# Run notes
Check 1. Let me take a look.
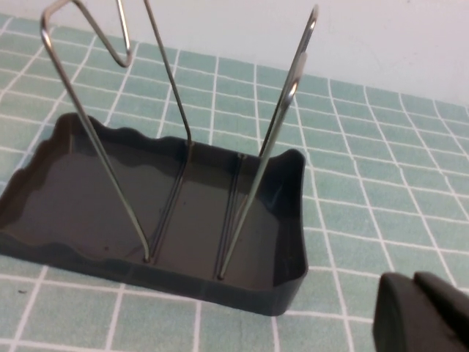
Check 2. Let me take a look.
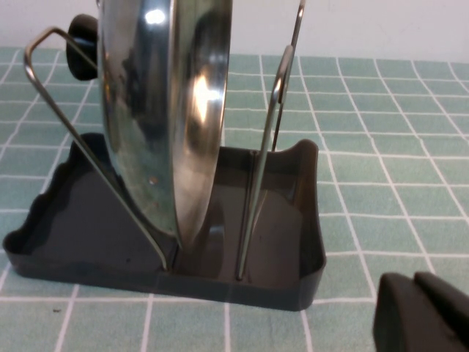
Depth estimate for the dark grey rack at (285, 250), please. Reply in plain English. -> Its depth is about 37.9 cm.
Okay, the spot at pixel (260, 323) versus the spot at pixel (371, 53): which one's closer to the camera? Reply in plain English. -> That's the spot at pixel (260, 323).
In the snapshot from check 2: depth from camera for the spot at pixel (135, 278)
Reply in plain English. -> About 32.5 cm from the camera.
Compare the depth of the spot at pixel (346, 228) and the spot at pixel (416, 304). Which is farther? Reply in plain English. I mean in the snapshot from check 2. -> My answer is the spot at pixel (346, 228).
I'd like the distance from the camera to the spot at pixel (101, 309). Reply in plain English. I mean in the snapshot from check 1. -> It's about 31.0 cm away.
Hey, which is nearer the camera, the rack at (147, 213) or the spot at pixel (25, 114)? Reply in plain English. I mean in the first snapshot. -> The rack at (147, 213) is closest.
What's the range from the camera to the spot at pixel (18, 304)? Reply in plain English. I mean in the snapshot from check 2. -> The depth is 32.4 cm.
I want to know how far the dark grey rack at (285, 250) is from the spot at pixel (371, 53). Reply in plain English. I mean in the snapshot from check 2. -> Close to 44.0 cm.
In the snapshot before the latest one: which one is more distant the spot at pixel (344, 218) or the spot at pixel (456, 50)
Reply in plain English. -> Looks like the spot at pixel (456, 50).
